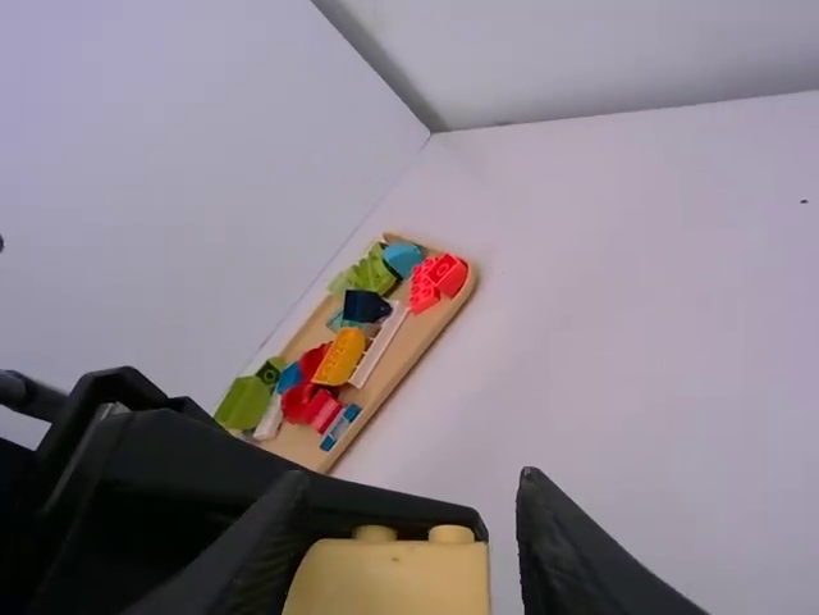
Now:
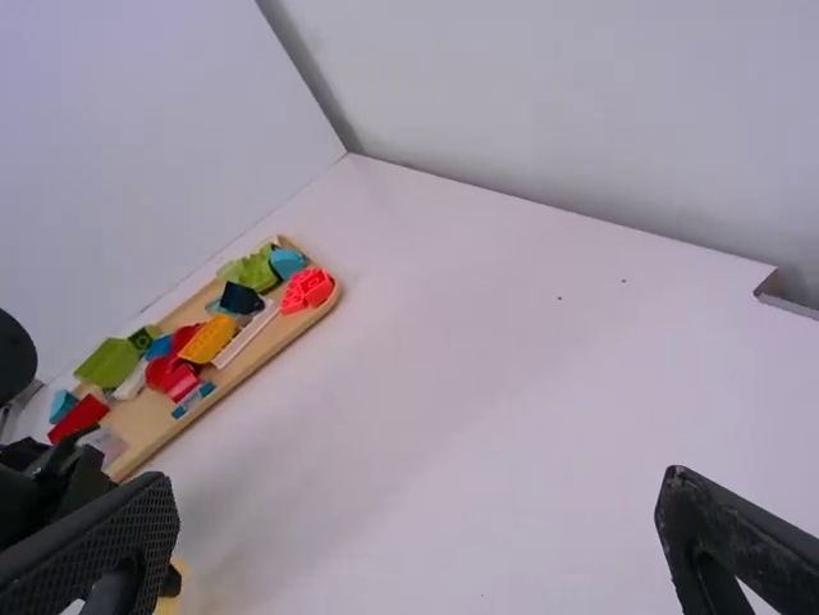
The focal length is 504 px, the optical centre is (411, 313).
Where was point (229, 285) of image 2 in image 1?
[349, 293]
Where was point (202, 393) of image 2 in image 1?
[348, 418]
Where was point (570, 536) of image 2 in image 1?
out of view
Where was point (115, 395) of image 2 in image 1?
[256, 435]
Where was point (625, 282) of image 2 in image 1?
out of view
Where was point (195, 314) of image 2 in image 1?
[317, 335]
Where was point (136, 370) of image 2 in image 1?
[271, 406]
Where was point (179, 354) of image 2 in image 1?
[313, 379]
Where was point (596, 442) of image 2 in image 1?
out of view
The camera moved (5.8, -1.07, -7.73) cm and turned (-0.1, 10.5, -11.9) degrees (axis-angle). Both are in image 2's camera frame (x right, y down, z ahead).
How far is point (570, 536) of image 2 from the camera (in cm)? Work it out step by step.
Same point in image 1: out of view, so can't triangulate
Depth ~ 26.4 cm
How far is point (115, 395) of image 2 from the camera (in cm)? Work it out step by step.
Same point in image 1: (256, 435)
Lens distortion: small
Without the rotation = (256, 435) rotated by (0.1, -10.5, 11.9) degrees = (124, 397)
Disparity in x = 124 - 115 = 9 px, too small to triangulate
Depth ~ 60.2 cm
